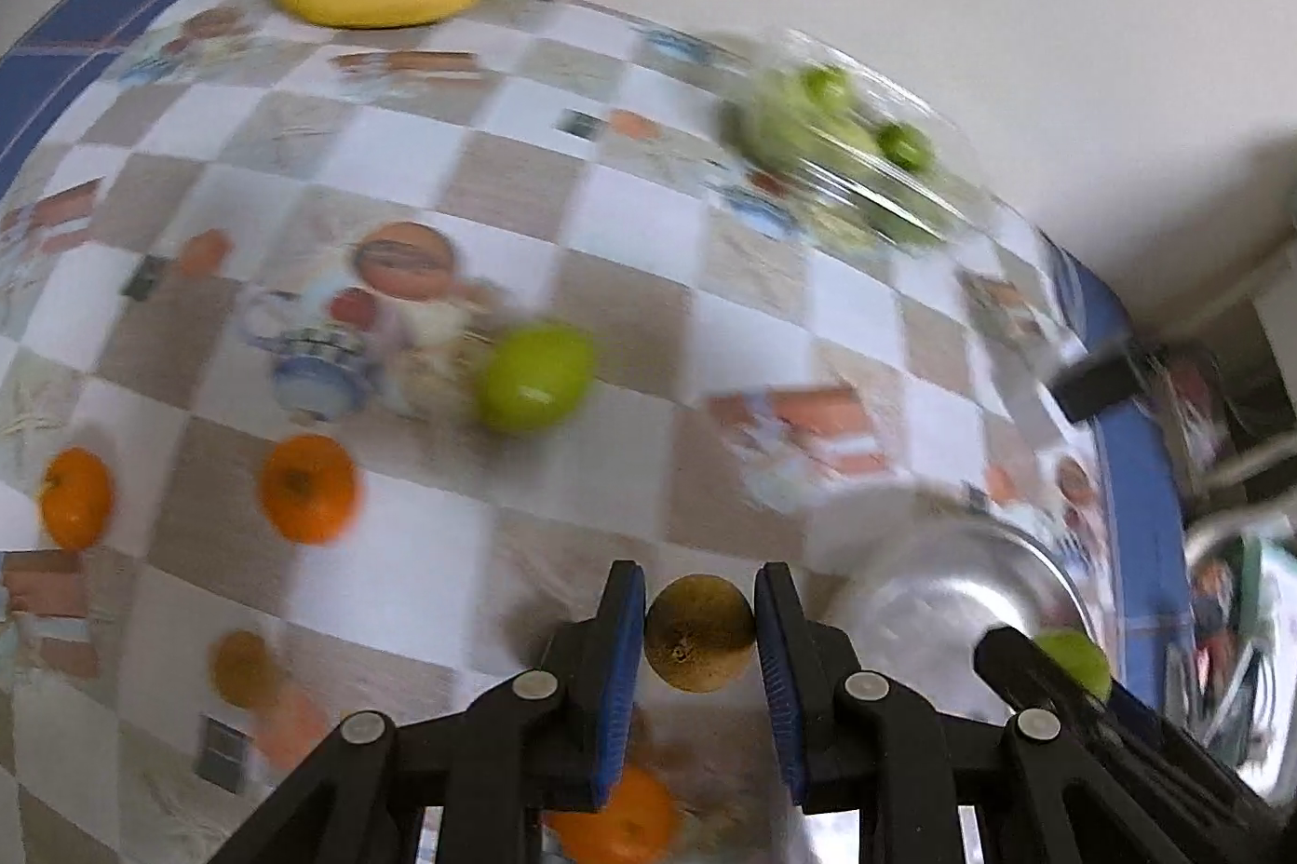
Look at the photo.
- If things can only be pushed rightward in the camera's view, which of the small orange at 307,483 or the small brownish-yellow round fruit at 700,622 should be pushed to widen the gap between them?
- The small brownish-yellow round fruit
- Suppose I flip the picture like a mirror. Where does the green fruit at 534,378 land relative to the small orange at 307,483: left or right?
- Left
